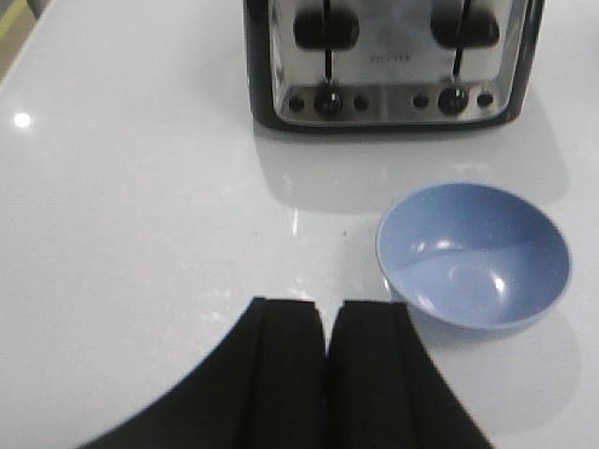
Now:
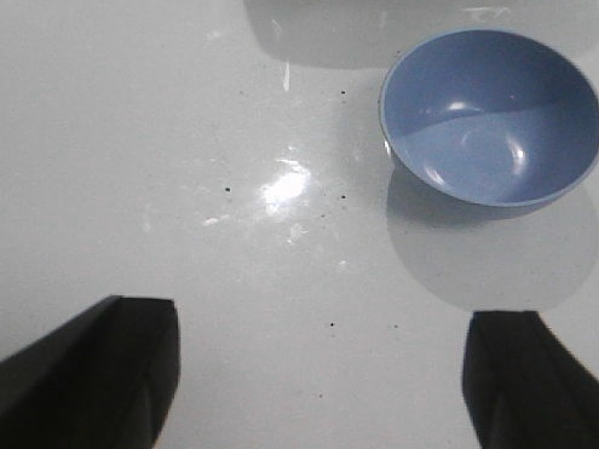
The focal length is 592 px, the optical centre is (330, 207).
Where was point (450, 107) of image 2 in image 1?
[438, 245]
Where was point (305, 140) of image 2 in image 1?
[311, 275]
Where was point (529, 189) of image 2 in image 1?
[510, 313]
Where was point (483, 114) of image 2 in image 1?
[466, 251]
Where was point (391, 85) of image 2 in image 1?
[385, 225]
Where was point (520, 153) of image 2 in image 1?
[501, 283]
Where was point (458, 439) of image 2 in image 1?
out of view
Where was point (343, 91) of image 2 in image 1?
[345, 232]
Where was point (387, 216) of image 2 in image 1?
hidden
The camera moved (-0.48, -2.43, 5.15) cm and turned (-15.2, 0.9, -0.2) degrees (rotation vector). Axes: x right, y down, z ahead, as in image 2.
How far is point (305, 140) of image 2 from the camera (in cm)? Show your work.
Same point in image 1: (311, 275)
Lens distortion: small
Corrected for the turn = (311, 275) rotated by (15.2, -0.9, 0.2) degrees = (302, 117)
Parallax in y = 117 - 140 = -23 px
Pixels from centre = 117 - 207 = -90 px
Depth = (focal length * move down - pixels from centre * move ahead) / parallax = (592 * (-2.43) - (-90) * 5.15) / (-23) = (-1438.56 - (-463.5)) / (-23) = -975.06 / (-23) = 42.4 cm
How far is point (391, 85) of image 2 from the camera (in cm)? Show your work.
Same point in image 1: (385, 225)
Lens distortion: small
Corrected for the turn = (385, 225) rotated by (15.2, -0.9, 0.2) degrees = (377, 66)
Parallax in y = 66 - 85 = -19 px
Pixels from centre = 66 - 207 = -141 px
Depth = (focal length * move down - pixels from centre * move ahead) / parallax = (592 * (-2.43) - (-141) * 5.15) / (-19) = (-1438.56 - (-726.15)) / (-19) = -712.41 / (-19) = 37.5 cm
